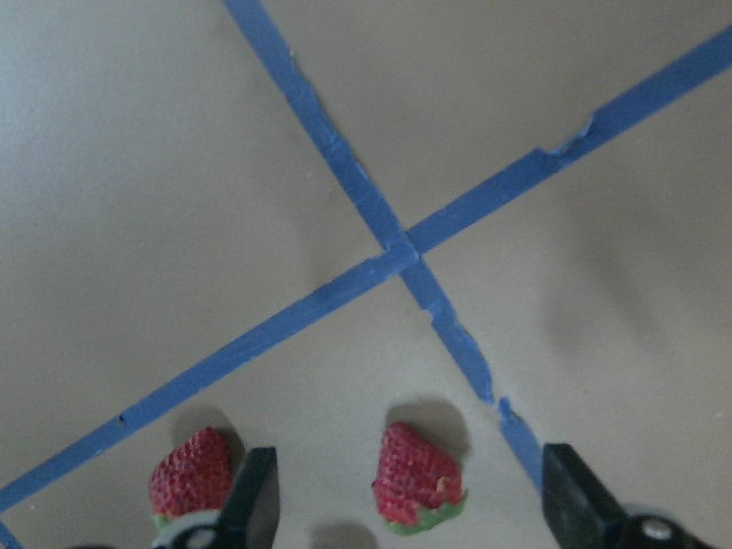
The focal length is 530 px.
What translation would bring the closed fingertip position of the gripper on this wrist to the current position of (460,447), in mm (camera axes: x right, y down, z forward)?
(22, 5, 35)

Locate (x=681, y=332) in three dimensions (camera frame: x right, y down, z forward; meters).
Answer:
(0.101, 0.018, 0.170)

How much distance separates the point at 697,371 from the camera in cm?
17.3

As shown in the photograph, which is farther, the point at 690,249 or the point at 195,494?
the point at 195,494

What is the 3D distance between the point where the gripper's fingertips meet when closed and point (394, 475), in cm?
2.3

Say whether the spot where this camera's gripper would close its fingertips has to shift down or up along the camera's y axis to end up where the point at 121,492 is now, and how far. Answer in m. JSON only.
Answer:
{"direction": "down", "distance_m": 0.036}

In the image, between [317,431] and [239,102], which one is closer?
[239,102]

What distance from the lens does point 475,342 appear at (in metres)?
0.183

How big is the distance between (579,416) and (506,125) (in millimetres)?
102

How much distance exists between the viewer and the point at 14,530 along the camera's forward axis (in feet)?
0.812

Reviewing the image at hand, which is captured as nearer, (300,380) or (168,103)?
(168,103)

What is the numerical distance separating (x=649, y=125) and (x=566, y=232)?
38mm

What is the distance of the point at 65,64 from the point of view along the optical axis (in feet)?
0.593

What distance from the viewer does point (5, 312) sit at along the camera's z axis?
0.702ft

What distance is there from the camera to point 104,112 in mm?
183

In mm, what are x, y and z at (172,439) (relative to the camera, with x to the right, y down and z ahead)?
(-80, 67, 217)

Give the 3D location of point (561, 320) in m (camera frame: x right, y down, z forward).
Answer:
(0.064, 0.015, 0.176)

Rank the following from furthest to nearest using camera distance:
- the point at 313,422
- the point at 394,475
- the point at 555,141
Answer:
the point at 313,422, the point at 394,475, the point at 555,141

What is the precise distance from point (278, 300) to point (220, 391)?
0.047 metres

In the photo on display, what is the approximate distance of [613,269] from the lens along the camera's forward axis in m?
0.169

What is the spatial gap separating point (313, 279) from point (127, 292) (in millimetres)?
74

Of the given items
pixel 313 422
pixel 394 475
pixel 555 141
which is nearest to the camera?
pixel 555 141

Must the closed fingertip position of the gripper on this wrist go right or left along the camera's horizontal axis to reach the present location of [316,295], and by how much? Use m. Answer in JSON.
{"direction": "left", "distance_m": 0.030}

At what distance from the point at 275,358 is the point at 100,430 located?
0.088 m

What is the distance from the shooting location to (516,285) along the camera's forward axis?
0.175 metres

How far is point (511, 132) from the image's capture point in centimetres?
16.2
